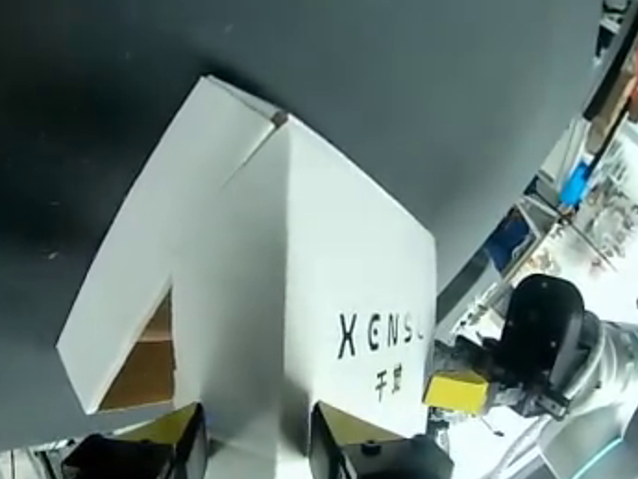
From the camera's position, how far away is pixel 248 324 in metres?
0.103

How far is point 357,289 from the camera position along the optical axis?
5.53 inches

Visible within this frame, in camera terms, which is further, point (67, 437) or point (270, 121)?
point (67, 437)

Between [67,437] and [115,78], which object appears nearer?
[115,78]

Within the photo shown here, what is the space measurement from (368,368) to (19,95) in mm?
155

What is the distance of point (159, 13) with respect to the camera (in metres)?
0.094

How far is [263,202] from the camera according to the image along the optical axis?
0.105 metres

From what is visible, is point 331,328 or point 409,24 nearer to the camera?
point 331,328

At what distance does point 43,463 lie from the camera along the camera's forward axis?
916 millimetres

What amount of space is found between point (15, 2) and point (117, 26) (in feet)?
0.103

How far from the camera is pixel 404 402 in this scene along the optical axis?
0.652 feet

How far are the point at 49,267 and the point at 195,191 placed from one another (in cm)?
6.7

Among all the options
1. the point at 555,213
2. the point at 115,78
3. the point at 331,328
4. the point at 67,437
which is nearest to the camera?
the point at 115,78

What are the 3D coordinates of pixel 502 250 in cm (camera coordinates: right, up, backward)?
(197.1, -8.4, -386.4)

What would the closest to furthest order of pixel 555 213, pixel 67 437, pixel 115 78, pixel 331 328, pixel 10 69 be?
pixel 10 69 → pixel 115 78 → pixel 331 328 → pixel 67 437 → pixel 555 213

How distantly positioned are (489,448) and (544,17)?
13.866 feet

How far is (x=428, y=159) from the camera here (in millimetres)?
285

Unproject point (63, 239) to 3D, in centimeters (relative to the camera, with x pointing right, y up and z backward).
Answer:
(-9.1, 0.2, -11.8)

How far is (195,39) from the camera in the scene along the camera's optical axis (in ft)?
0.353

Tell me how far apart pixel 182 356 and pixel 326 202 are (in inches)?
2.58

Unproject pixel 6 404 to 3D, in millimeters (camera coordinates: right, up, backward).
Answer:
(-158, -83, -139)

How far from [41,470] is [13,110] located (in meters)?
1.402

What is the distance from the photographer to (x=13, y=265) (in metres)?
0.107
